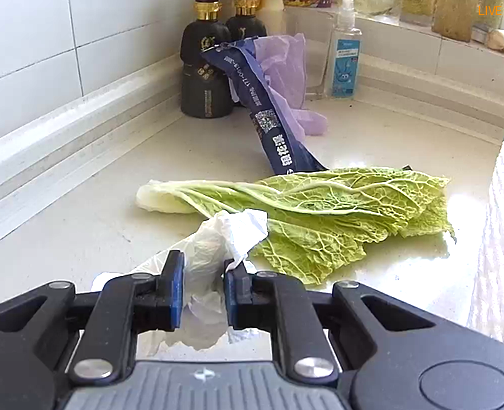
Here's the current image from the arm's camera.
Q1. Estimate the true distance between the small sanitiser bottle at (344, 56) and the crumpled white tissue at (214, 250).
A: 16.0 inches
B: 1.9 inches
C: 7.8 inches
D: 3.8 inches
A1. A

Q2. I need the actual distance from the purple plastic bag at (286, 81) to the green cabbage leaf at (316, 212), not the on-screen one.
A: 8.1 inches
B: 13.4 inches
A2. A

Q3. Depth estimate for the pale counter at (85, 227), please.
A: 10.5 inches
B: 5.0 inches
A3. A

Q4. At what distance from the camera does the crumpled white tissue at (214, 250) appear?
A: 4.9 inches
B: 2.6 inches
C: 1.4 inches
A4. A

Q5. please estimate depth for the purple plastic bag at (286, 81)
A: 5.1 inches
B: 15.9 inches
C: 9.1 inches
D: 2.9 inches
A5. B

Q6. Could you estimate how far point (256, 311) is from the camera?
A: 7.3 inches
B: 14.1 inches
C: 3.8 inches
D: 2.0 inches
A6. C

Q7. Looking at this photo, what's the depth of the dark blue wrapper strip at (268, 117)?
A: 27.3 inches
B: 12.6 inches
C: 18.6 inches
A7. B

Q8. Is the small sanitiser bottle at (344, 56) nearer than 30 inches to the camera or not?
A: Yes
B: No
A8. A

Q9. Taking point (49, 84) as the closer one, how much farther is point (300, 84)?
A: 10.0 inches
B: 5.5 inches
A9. B

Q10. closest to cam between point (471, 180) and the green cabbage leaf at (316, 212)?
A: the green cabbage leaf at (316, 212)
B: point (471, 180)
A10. A

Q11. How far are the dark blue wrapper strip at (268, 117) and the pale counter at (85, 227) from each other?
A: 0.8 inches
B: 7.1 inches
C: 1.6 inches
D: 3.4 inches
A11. B

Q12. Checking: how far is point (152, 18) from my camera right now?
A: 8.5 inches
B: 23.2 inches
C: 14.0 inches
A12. C

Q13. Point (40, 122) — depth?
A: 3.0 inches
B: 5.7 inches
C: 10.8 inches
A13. C

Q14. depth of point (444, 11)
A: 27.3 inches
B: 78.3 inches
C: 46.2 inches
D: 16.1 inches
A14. D

